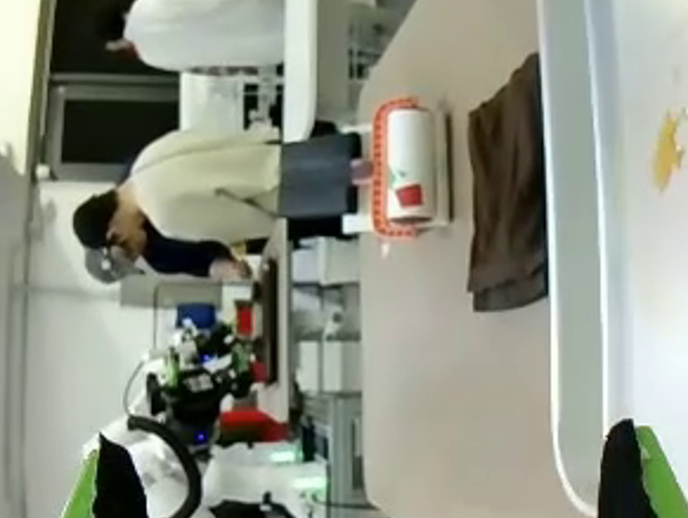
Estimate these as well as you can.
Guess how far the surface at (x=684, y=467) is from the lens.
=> Roughly 389 mm.
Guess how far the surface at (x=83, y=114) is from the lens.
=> Roughly 5554 mm.
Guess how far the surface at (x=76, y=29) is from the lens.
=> Roughly 5395 mm.
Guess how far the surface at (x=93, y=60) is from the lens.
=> Roughly 5485 mm.
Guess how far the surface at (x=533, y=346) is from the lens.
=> Roughly 603 mm.
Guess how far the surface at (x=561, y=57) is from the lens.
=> Roughly 499 mm.
